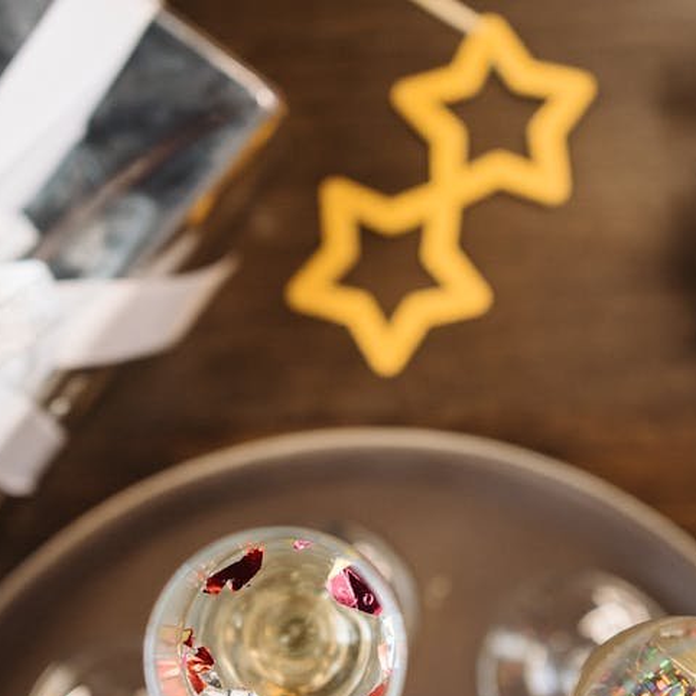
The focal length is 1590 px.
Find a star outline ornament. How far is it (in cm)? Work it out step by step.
Pixel: (364, 303)
Endpoints: (319, 217), (459, 321)
Apparent span = sqrt((459 - 319)^2 + (321 - 217)^2) = 174 px
Physical span ≈ 5.1 cm
Depth = focal length * physical span / apparent span = 1590 * 5.1 / 174 = 46.6 cm
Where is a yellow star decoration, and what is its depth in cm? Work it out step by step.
Pixel: (441, 195)
Endpoints: (345, 325), (537, 62)
Apparent span = sqrt((537 - 345)^2 + (325 - 62)^2) = 326 px
Physical span ≈ 9.6 cm
Depth = focal length * physical span / apparent span = 1590 * 9.6 / 326 = 46.8 cm
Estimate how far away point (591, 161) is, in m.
0.473
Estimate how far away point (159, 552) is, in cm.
43.7
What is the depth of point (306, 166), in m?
0.469
